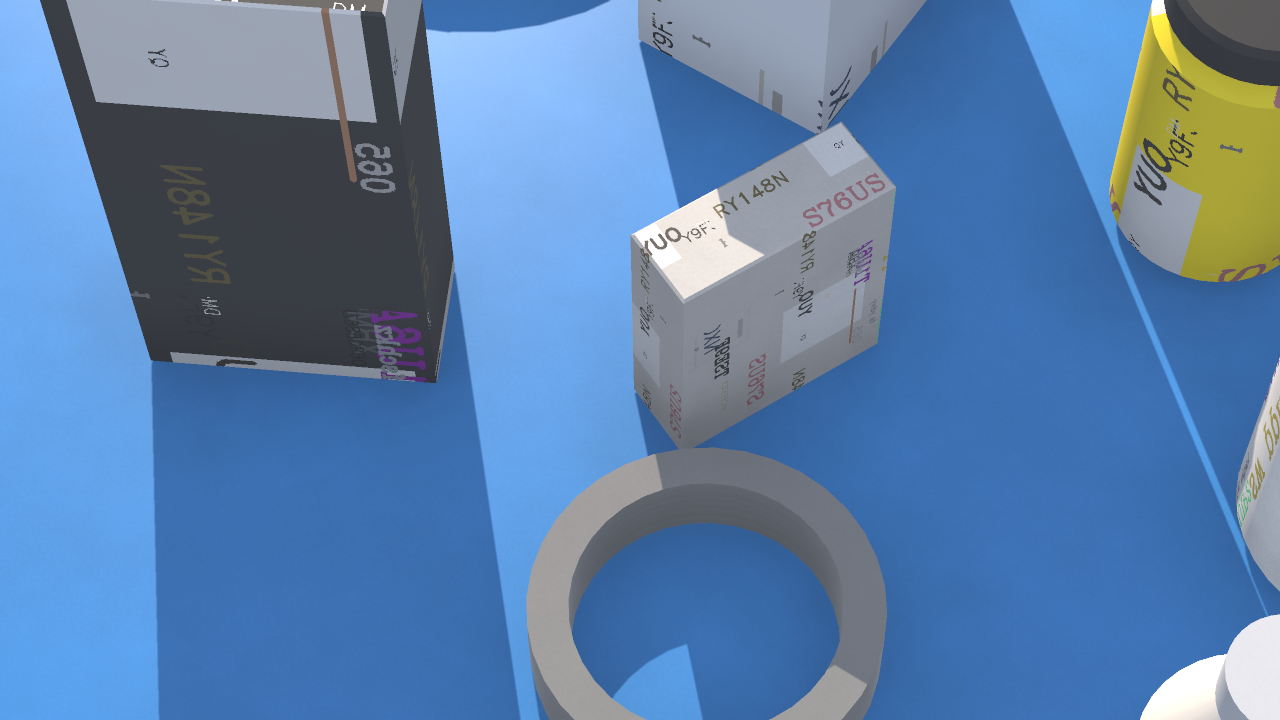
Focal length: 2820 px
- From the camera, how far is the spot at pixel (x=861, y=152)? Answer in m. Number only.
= 0.779
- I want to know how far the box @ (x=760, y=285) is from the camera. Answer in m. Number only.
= 0.772
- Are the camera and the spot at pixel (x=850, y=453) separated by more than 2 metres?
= no
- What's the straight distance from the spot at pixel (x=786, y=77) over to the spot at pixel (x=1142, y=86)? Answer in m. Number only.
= 0.117
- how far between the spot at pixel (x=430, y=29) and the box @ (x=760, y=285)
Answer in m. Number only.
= 0.190
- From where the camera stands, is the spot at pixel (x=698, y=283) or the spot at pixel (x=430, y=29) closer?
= spot at pixel (x=698, y=283)
